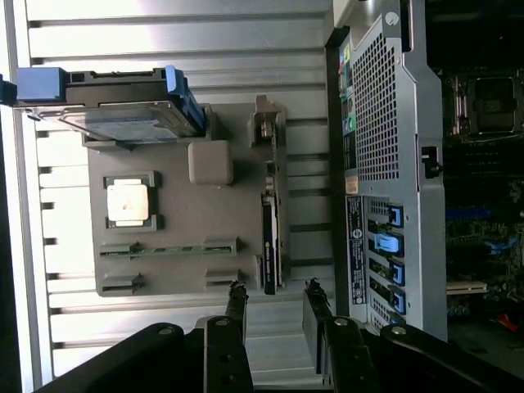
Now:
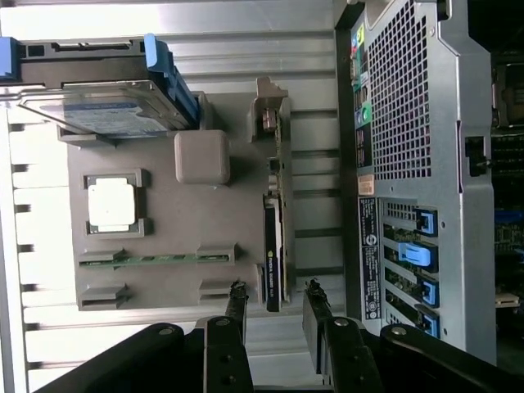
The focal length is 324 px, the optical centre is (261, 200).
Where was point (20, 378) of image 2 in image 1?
[46, 358]
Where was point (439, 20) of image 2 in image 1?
[403, 51]
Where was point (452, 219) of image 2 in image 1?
[413, 213]
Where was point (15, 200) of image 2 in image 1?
[41, 198]
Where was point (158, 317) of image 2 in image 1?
[168, 303]
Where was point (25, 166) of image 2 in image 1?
[50, 168]
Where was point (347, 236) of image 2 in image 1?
[336, 230]
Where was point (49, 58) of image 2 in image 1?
[88, 83]
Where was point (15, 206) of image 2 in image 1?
[41, 204]
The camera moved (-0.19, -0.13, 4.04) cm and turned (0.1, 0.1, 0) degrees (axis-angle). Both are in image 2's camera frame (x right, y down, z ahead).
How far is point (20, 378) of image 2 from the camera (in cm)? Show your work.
In image 1: (46, 358)
Lens distortion: small
Corrected for the turn = (46, 358) rotated by (-0.1, -0.1, 0) degrees = (45, 359)
Parallax in x = 45 - 20 = 25 px
Pixels from centre = 45 - 261 = -216 px
Depth = (focal length × move right - pixels from centre × move ahead) / parallax = (324 × (-0.19) - (-216) × 4.04) / 25 = (-61.56 - (-872.64)) / 25 = 811.08 / 25 = 32.4 cm
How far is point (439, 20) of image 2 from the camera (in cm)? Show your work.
In image 1: (403, 51)
Lens distortion: small
Corrected for the turn = (403, 51) rotated by (-0.1, -0.1, 0) degrees = (402, 52)
Parallax in x = 402 - 439 = -37 px
Pixels from centre = 402 - 261 = 141 px
Depth = (focal length × move right - pixels from centre × move ahead) / parallax = (324 × (-0.19) - 141 × 4.04) / (-37) = (-61.56 - 569.64) / (-37) = -631.2 / (-37) = 17.1 cm
